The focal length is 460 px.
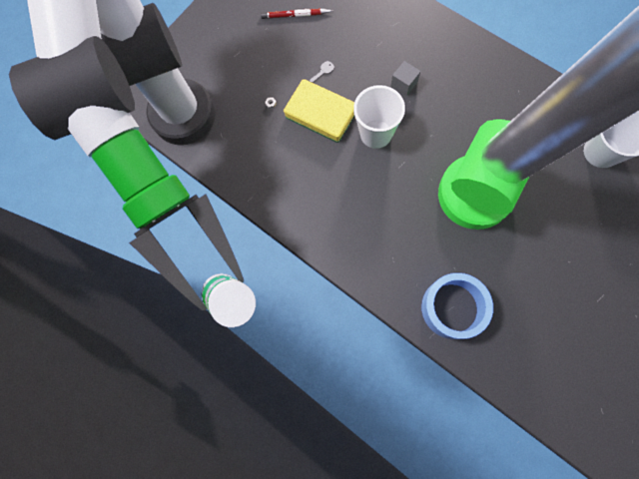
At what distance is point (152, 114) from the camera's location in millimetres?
802

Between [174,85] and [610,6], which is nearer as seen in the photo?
[174,85]

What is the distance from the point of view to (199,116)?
79.5cm

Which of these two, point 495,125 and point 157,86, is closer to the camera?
point 495,125

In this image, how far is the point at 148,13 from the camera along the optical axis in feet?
1.99

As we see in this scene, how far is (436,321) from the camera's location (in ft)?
2.21

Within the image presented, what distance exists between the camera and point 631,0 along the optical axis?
1721 millimetres

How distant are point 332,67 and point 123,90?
0.41 meters

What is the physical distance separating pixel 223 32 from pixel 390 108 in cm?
36.7

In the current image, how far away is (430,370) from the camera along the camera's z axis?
4.764ft

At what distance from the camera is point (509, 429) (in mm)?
1397

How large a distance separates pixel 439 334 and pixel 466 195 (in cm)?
21.6

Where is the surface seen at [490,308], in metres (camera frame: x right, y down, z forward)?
(0.250, 0.101, 0.673)

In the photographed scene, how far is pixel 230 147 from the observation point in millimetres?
815

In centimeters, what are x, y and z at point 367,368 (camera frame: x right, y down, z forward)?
(15.4, 41.2, 146.6)

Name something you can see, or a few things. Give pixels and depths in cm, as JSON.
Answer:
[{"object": "bottle", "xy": [228, 299], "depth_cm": 52.9}, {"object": "cup", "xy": [619, 140], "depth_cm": 75.7}, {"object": "block", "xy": [405, 78], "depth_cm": 78.7}]

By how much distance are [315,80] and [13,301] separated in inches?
23.09

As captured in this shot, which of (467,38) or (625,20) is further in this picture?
(467,38)
